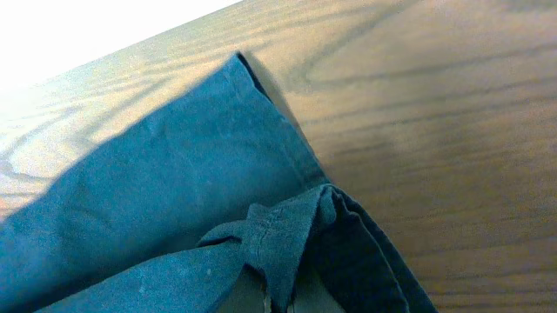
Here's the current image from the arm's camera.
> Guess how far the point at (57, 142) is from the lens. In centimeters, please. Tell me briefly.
It's roughly 26.4 cm from the lens.
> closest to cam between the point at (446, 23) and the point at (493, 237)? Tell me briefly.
Looks like the point at (493, 237).
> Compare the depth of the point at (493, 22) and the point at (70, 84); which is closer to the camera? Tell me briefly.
the point at (493, 22)
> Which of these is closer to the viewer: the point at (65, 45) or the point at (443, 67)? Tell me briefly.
The point at (443, 67), by the look of it.
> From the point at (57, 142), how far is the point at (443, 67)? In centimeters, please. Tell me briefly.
Just about 32.0 cm.
